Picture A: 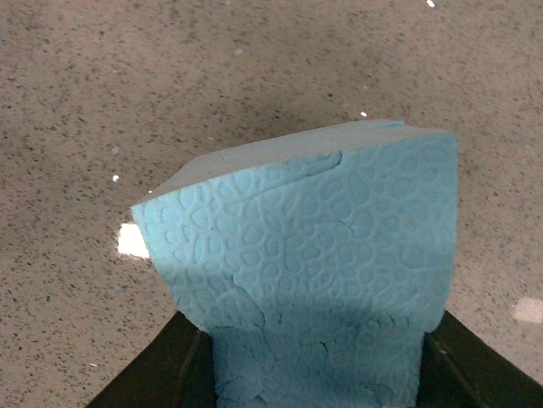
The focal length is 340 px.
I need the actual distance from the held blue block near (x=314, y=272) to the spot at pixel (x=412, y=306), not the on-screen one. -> 0.8 inches
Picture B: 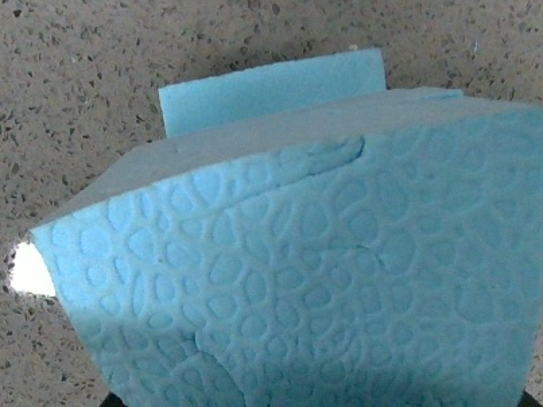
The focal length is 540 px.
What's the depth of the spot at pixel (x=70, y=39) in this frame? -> 7.2 inches
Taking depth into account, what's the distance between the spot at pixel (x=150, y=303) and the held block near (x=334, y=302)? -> 0.9 inches
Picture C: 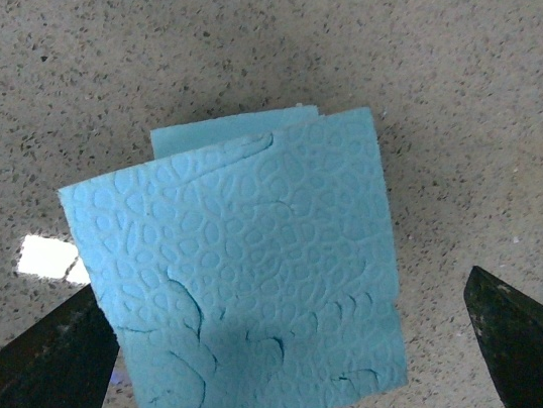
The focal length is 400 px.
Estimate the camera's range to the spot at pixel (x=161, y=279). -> 3.0 inches
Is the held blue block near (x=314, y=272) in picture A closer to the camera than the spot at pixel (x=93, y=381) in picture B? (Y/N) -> Y
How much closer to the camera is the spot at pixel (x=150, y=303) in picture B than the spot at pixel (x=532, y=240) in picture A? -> 7.3 inches
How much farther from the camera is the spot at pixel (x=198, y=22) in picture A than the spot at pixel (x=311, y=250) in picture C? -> 4.8 inches
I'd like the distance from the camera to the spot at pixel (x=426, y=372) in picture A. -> 2.9 inches
